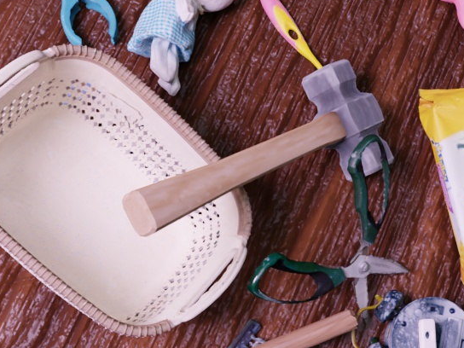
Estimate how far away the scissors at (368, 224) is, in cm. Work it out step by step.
Edges: (383, 142), (255, 296)
Physical size across the line of sight ≈ 19.4 cm
Apparent size = √((383 - 255)² + (296 - 142)²) = 200 px
Focal length ≈ 780 px
Depth = focal length × physical size / apparent size = 780 × 19.4 / 200 = 75.7 cm
